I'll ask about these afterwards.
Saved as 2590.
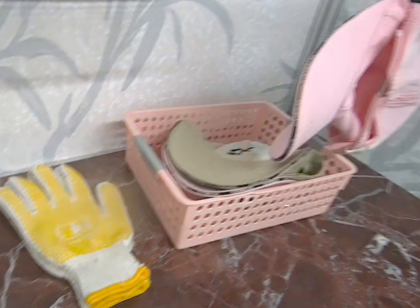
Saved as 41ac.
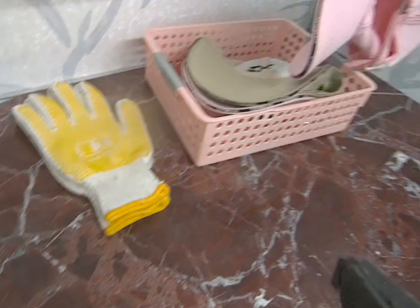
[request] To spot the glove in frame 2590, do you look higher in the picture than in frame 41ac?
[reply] No
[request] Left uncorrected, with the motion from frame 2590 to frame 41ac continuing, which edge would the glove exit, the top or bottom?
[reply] Top
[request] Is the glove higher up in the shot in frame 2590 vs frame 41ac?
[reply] No
